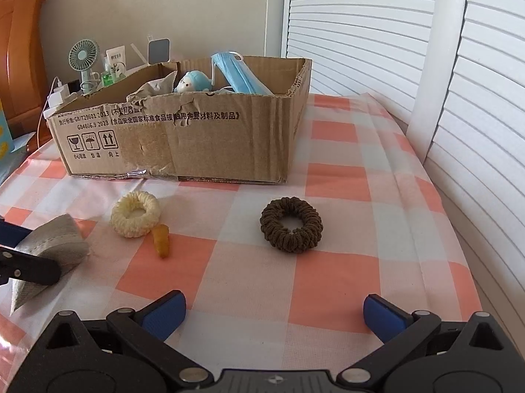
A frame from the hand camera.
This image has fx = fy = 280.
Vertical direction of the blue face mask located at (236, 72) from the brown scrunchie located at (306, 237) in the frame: up
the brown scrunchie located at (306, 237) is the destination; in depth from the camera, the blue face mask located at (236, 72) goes closer
